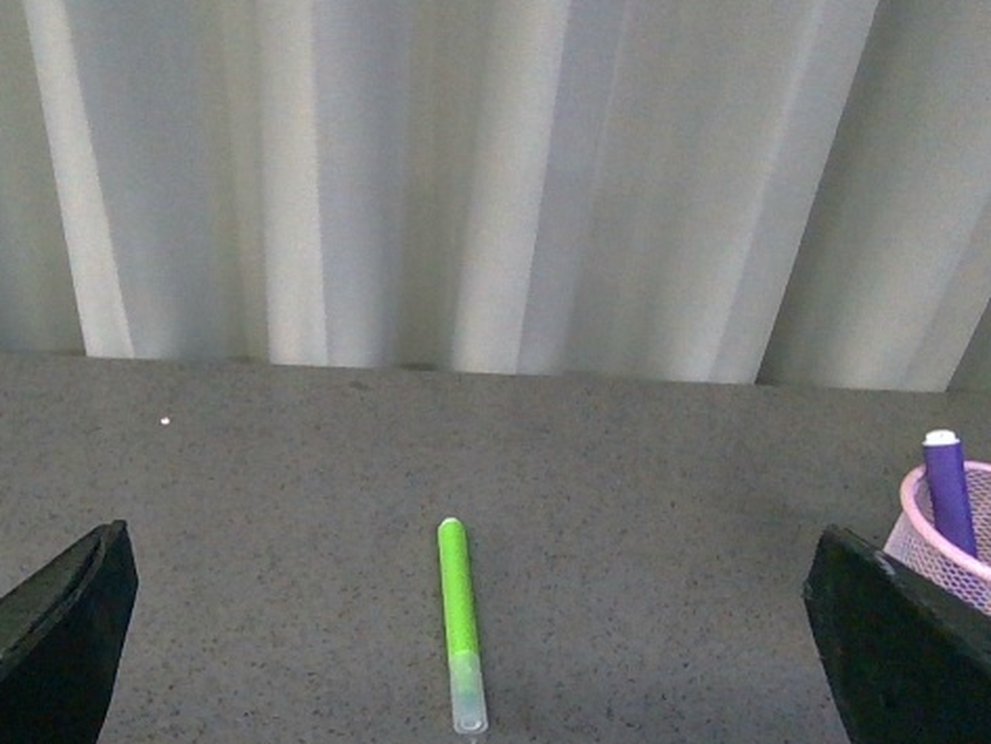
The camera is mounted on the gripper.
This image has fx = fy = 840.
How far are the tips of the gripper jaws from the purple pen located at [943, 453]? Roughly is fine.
Roughly 39 cm

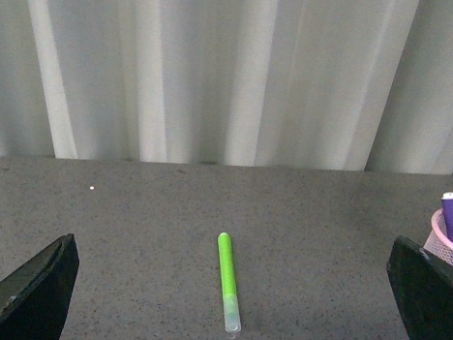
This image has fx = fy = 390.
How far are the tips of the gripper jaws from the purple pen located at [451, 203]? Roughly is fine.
Roughly 39 cm

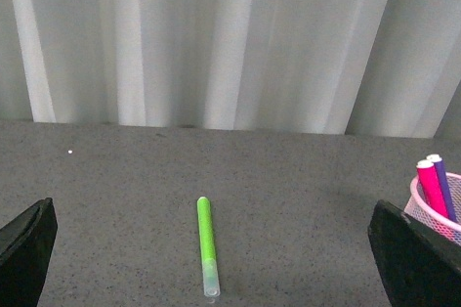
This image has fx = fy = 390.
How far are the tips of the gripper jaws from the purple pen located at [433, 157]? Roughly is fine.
Roughly 40 cm

